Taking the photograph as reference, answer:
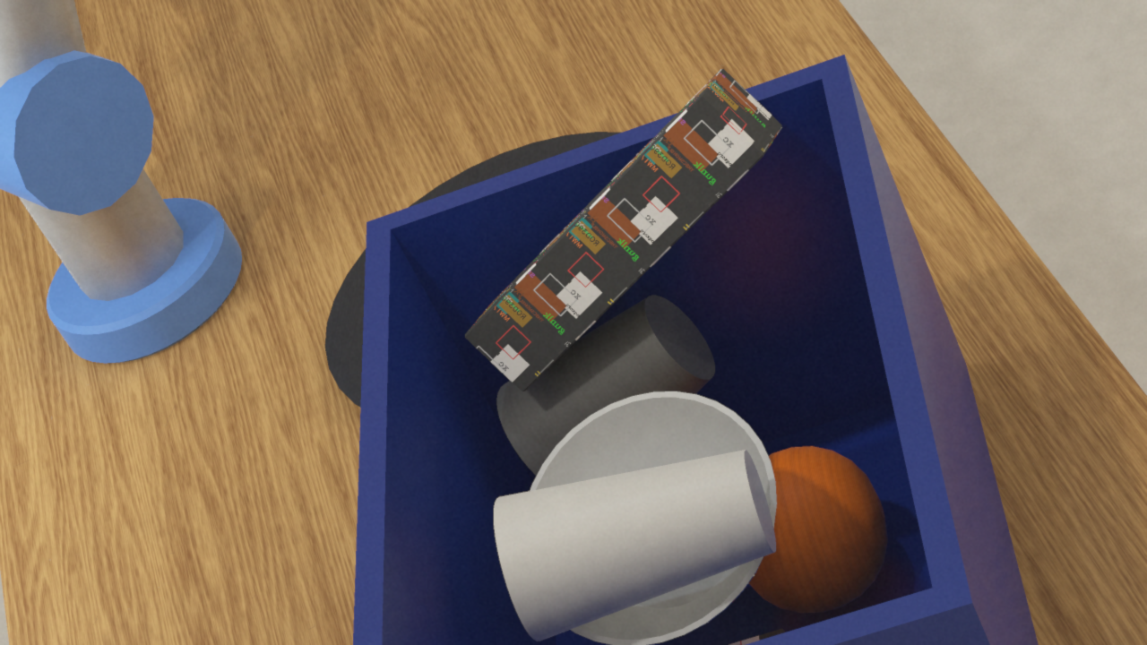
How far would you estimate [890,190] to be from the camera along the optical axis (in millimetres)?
1249

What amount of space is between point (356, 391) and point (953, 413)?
486 mm

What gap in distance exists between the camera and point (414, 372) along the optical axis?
1245 millimetres

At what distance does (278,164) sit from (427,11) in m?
0.176

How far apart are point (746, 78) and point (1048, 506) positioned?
476mm

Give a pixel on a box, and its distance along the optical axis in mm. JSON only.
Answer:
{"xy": [625, 229], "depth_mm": 1215}

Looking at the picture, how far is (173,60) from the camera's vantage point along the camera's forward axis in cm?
197.9

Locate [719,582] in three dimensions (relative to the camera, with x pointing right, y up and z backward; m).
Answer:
(0.068, -0.121, -1.173)

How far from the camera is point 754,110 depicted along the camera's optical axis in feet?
3.994

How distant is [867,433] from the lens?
136.7cm

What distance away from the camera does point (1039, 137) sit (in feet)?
9.218

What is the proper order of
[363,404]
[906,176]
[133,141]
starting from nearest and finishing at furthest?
1. [363,404]
2. [906,176]
3. [133,141]

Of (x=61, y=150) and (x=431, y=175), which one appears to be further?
(x=431, y=175)

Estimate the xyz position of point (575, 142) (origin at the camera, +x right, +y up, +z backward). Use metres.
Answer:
(0.001, 0.118, -1.656)

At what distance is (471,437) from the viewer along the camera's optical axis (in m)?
1.309

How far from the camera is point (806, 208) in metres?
1.291

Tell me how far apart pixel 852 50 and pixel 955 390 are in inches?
17.89

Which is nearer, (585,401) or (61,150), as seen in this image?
(585,401)
